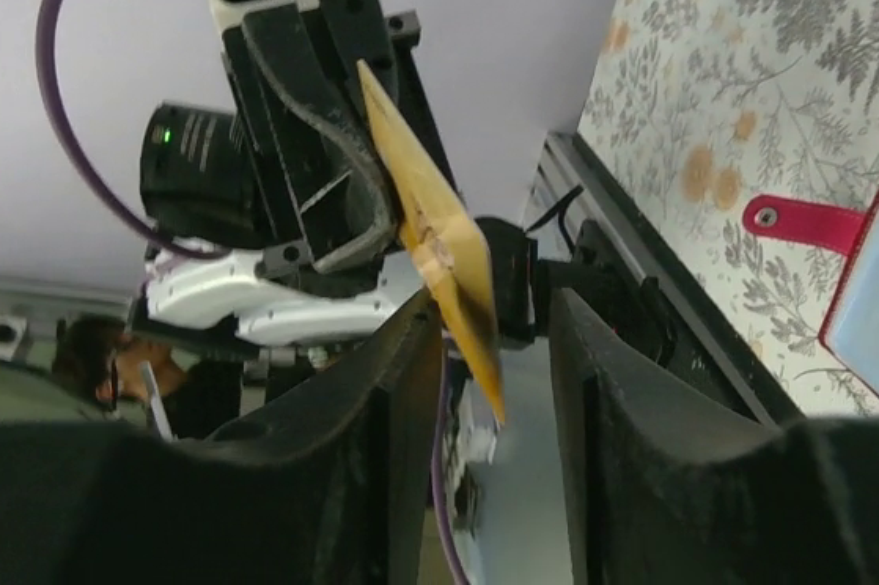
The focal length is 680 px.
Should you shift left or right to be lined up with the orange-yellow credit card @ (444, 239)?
left
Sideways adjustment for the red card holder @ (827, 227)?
right 15.0 centimetres
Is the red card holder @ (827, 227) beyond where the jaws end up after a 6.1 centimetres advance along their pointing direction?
yes
